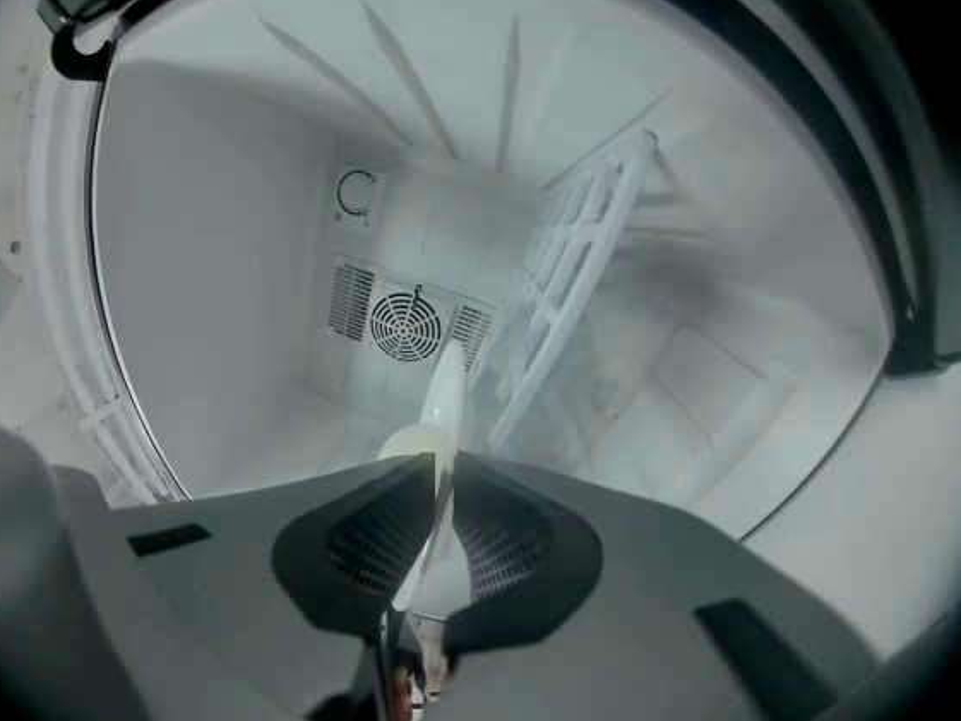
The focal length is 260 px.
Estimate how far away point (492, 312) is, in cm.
26.5
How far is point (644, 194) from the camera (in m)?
0.100
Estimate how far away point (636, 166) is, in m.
0.063
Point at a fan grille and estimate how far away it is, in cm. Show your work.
Location: (406, 327)
Edges: (403, 292), (408, 361)
Size in the image = √((408 − 403)² + (361 − 292)²) = 69 px
Actual size ≈ 7.8 cm
Depth = focal length × actual size / size in the image = 260 × 7.8 / 69 = 29.4 cm
